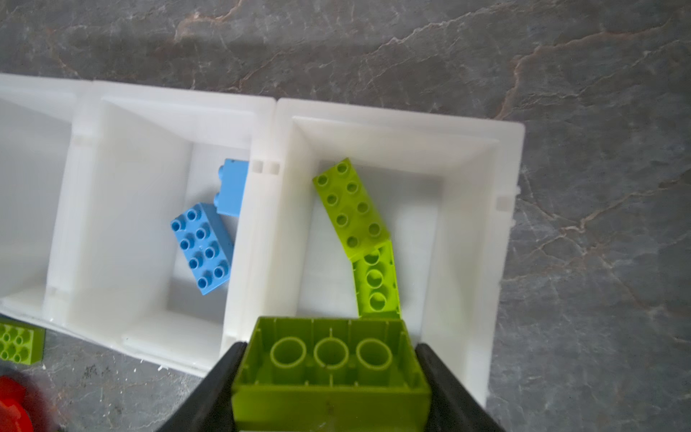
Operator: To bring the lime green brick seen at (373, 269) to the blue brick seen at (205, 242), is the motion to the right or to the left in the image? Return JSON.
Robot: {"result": "left"}
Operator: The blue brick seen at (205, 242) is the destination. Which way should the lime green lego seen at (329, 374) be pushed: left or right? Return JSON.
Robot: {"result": "left"}
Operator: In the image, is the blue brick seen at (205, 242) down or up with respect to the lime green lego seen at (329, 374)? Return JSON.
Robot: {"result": "up"}
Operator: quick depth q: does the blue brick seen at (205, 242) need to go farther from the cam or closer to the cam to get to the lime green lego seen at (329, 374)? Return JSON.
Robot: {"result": "closer"}
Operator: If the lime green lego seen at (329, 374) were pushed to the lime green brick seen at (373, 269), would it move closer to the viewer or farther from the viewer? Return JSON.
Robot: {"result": "farther"}
